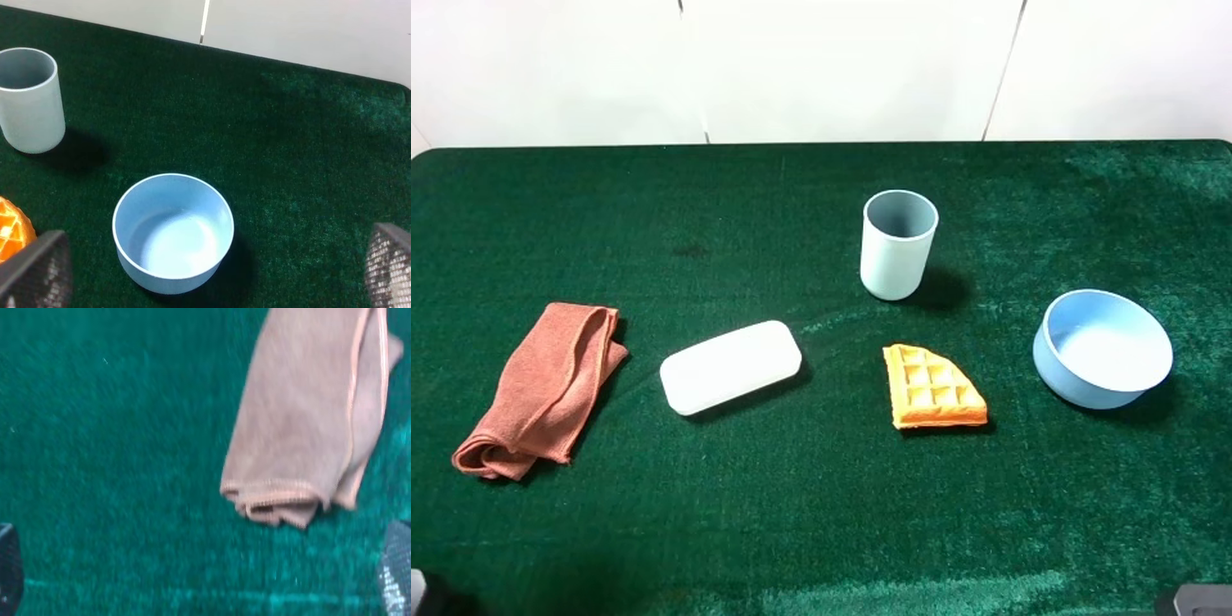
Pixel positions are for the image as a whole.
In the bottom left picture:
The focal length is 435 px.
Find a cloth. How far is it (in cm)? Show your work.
Location: (310, 415)
Edge pixels: (247, 378), (384, 414)
Size in pixels = sqrt((384 - 247)^2 + (414 - 378)^2) = 142 px
True size ≈ 9.8 cm
Distance = focal length * true size / size in pixels = 435 * 9.8 / 142 = 30.0 cm
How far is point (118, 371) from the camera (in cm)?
32.2
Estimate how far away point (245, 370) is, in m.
0.32
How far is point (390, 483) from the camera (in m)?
0.31
